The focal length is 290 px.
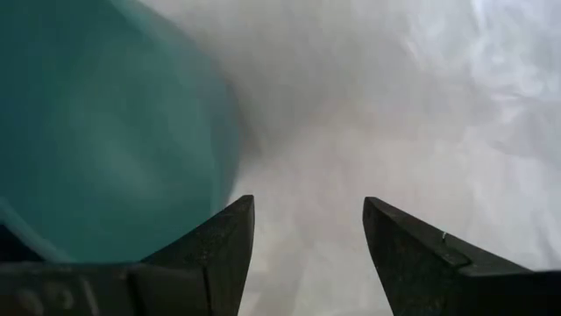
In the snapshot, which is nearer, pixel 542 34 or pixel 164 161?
pixel 542 34

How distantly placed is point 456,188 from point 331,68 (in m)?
0.098

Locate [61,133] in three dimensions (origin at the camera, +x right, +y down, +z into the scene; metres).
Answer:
(-0.129, -0.015, 0.165)

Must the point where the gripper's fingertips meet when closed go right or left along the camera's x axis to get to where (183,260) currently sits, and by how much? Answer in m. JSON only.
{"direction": "left", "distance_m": 0.031}

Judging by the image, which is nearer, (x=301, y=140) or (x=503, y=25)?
(x=503, y=25)

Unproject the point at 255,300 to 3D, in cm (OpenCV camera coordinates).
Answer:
(-2.1, 11.8, 23.6)

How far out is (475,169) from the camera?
15.4 cm

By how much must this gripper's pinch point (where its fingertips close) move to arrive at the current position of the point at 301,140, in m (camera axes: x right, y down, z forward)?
(0.002, -0.031, 0.070)

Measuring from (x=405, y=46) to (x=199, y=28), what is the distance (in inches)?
4.76

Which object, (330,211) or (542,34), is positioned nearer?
(542,34)

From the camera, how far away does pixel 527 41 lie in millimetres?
130

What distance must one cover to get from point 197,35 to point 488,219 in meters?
0.205

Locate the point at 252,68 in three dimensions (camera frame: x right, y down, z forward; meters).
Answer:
(-0.017, -0.056, 0.173)

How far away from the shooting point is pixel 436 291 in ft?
0.207

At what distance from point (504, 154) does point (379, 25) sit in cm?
9.4

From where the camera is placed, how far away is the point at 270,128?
183 millimetres

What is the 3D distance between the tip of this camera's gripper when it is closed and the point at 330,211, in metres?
0.085

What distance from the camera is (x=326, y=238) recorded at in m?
0.198

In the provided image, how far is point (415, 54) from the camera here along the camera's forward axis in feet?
0.475

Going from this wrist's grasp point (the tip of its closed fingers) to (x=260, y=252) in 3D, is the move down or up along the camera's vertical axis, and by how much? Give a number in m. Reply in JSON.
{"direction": "down", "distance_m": 0.053}

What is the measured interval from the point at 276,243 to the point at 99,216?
11.8 centimetres

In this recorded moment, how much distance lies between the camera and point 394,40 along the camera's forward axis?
0.146 metres

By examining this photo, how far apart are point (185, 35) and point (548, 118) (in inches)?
8.02

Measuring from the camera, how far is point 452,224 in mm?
167

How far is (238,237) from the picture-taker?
8.3 centimetres
